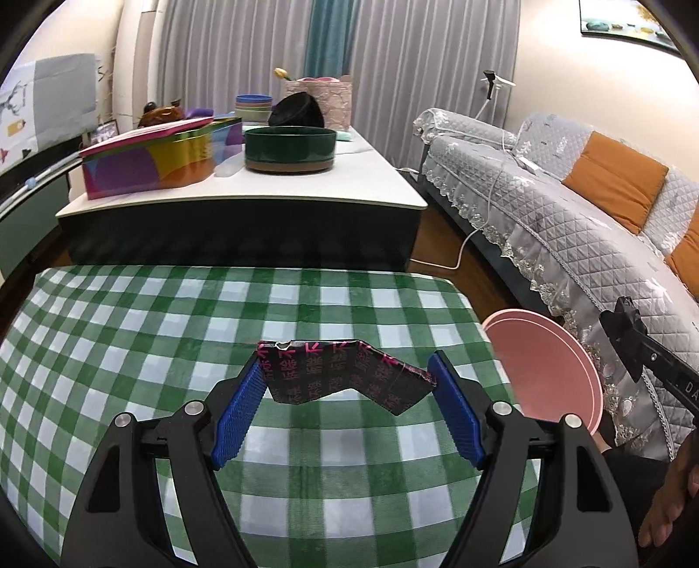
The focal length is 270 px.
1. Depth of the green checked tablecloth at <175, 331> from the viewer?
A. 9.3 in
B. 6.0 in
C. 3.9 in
A. 9.3 in
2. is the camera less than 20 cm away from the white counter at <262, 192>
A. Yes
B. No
B. No
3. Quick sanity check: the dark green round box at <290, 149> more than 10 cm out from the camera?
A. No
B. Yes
B. Yes
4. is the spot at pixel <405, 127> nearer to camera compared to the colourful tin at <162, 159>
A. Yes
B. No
B. No
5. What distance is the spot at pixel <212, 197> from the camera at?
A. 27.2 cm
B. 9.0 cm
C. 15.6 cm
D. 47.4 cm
A. 27.2 cm
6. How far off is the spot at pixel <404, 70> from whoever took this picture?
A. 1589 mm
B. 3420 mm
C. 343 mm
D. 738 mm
A. 1589 mm
